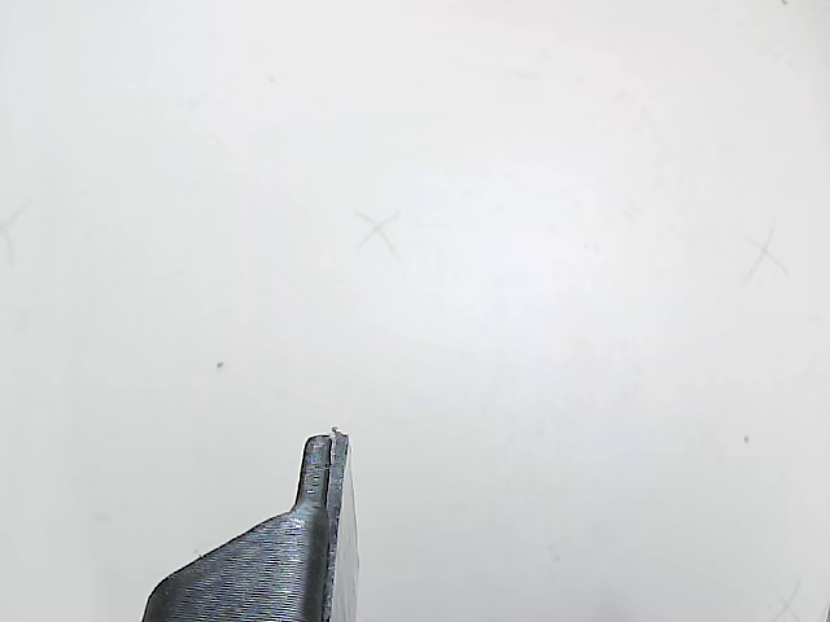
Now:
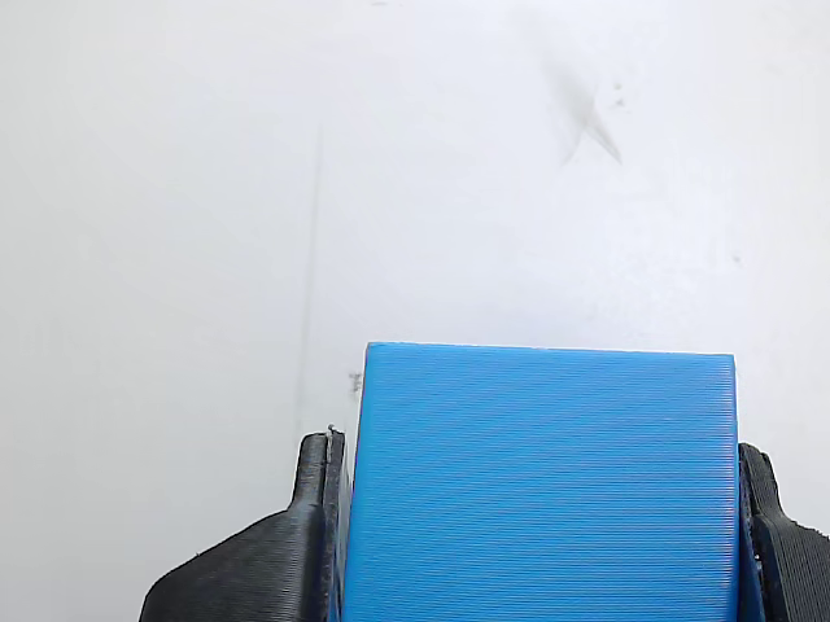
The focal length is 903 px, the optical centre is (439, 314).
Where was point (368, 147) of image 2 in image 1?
out of view
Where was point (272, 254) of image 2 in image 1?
out of view
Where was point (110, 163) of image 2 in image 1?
out of view
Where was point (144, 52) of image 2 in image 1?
out of view
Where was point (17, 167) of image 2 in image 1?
out of view
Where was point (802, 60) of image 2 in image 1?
out of view
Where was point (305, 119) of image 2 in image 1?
out of view
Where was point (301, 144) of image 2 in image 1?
out of view
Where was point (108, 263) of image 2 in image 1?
out of view
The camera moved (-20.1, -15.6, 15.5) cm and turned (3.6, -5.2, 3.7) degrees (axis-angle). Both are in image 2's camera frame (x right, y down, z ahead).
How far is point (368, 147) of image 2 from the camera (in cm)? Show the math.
In image 1: out of view, so can't triangulate
Estimated depth ≈ 19.0 cm
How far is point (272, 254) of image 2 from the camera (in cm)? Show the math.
In image 1: out of view, so can't triangulate
Estimated depth ≈ 18.1 cm
